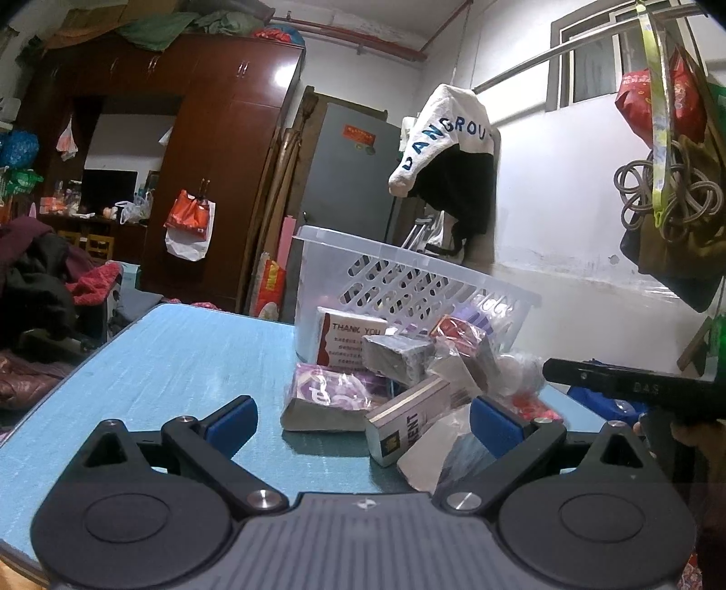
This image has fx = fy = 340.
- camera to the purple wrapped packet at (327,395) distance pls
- 204 millimetres
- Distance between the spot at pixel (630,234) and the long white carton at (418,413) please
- 658 millimetres
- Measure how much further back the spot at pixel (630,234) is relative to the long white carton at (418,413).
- 329 millimetres
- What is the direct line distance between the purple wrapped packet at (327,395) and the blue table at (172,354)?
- 151 millimetres
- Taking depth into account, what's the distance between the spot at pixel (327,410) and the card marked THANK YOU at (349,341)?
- 61 millimetres
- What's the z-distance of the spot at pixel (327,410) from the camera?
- 198 millimetres
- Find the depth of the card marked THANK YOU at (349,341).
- 243 millimetres
